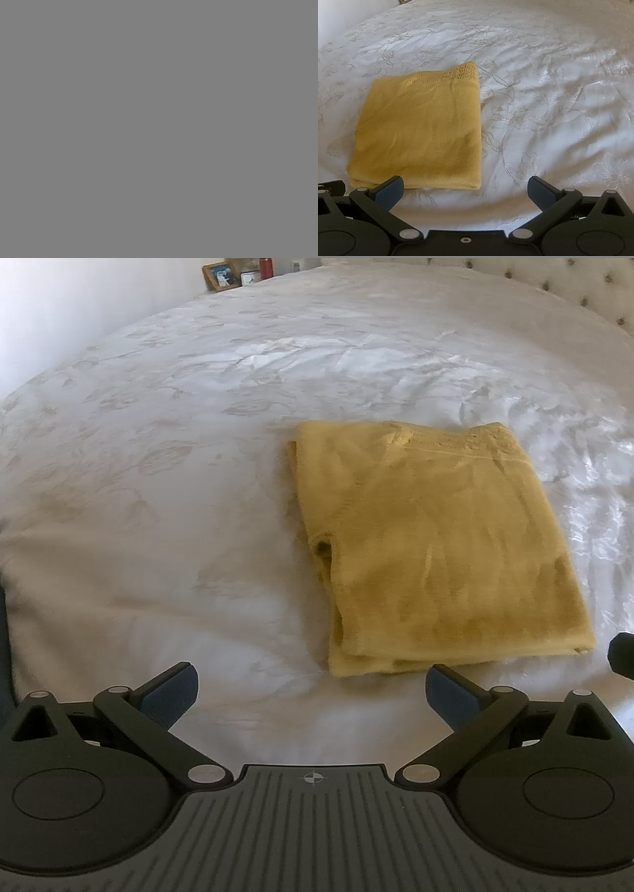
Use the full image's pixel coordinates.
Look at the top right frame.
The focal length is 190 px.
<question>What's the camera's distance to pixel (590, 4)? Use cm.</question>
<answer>64.7</answer>
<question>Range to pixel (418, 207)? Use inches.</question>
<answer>8.7</answer>
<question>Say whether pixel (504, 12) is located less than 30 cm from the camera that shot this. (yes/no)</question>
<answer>no</answer>
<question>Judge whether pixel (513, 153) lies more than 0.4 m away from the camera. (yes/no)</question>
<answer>no</answer>
